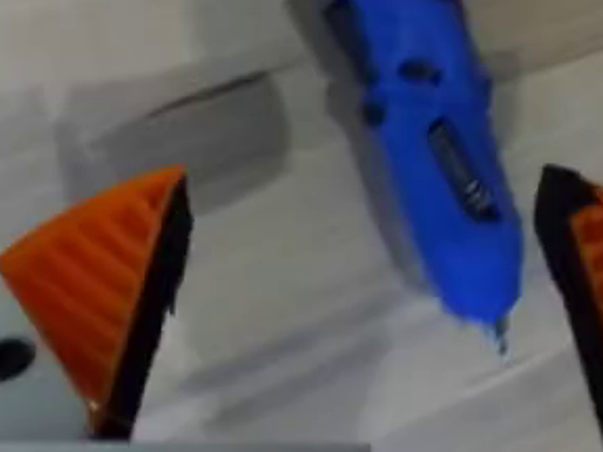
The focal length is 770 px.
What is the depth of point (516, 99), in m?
0.347
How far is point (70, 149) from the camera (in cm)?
28.6
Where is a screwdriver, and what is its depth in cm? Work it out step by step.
Location: (405, 183)
Edge pixels: (362, 109), (481, 69)
Apparent size = √((481 - 362)² + (109 - 69)²) = 126 px
Real size ≈ 4.9 cm
Depth = focal length · real size / apparent size = 770 · 4.9 / 126 = 29.9 cm
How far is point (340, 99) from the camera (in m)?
0.318
